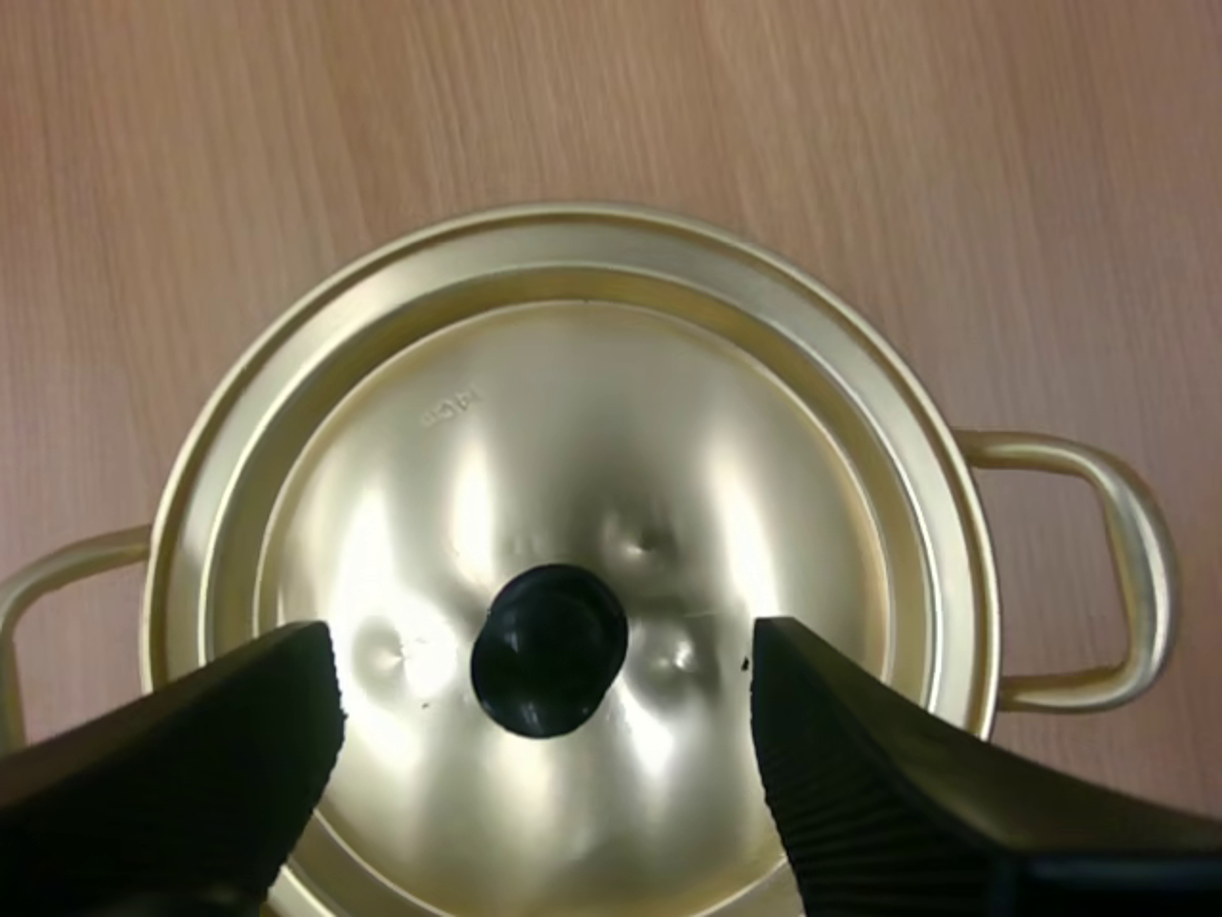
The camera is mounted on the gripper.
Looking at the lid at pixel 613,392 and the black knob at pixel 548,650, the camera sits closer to the black knob.
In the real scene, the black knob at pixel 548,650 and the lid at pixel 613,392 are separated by two inches, point to point.
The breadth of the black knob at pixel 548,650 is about one inch.
